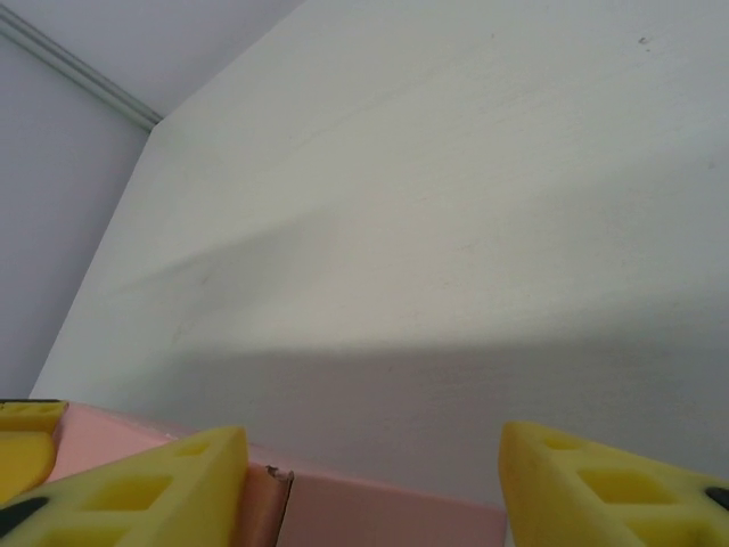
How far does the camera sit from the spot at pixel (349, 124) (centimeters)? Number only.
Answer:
33.5
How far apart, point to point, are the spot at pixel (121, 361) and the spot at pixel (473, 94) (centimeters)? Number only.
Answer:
39.1
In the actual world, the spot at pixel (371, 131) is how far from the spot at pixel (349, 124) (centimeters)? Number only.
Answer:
3.2
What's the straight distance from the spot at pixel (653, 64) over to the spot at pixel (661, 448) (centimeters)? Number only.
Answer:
15.8
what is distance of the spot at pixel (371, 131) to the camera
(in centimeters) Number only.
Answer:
31.1
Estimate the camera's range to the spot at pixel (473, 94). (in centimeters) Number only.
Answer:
25.9
